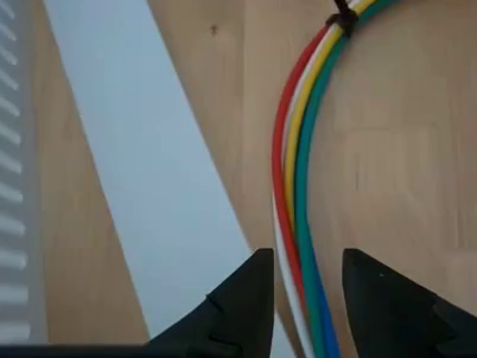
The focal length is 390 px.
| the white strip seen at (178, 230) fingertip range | 81 millimeters |
